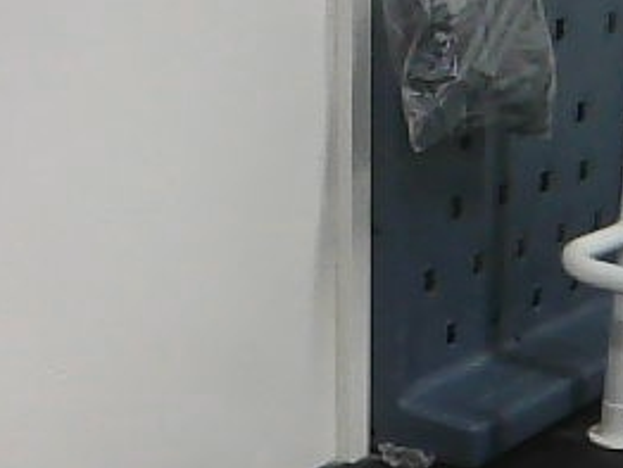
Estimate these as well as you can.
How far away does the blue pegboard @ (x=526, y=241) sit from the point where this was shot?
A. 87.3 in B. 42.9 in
B.
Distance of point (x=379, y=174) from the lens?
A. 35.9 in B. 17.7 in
A.
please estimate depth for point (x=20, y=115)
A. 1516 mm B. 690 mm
B.
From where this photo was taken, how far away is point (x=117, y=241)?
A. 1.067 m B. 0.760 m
B.
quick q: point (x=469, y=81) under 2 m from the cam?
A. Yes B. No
A.
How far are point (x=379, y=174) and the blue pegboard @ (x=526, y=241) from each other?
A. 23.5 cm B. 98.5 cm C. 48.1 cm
A.
